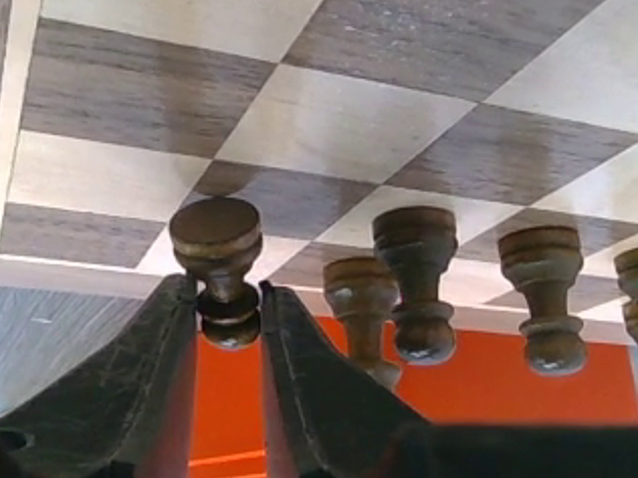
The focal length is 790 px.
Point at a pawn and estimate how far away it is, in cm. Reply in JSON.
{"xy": [414, 241], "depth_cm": 14.5}
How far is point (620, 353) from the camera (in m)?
0.35
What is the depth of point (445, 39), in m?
0.10
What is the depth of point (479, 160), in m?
0.13
